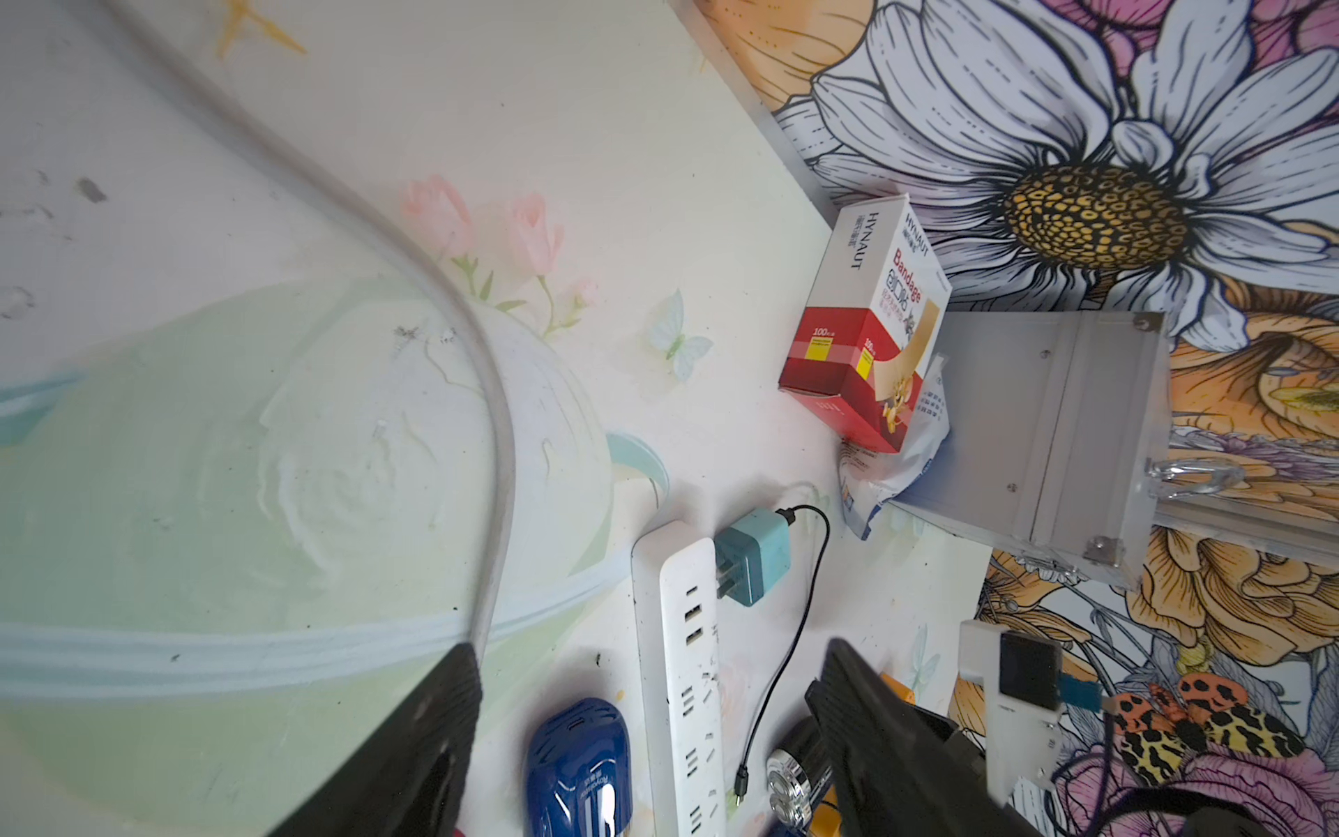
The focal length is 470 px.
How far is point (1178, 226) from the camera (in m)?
0.259
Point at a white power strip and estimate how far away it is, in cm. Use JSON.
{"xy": [671, 556], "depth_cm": 24.2}
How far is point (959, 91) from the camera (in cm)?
23.9
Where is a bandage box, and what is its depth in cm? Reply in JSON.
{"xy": [858, 361], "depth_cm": 28.9}
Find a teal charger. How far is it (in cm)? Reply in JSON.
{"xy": [750, 542], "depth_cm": 28.4}
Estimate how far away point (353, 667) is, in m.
0.177
